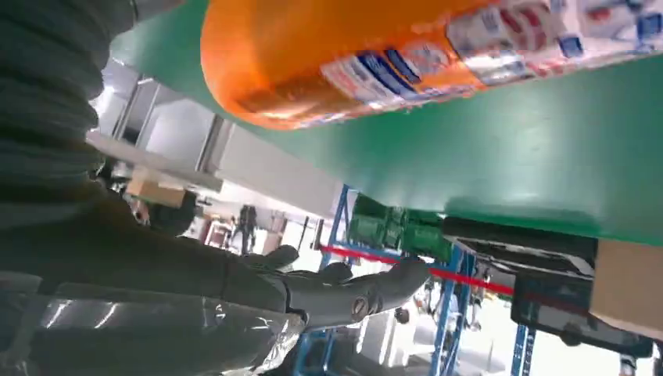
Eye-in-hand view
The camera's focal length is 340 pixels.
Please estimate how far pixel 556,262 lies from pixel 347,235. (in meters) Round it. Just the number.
2.2

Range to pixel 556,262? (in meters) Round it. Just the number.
0.7

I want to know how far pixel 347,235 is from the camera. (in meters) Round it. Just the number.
2.8

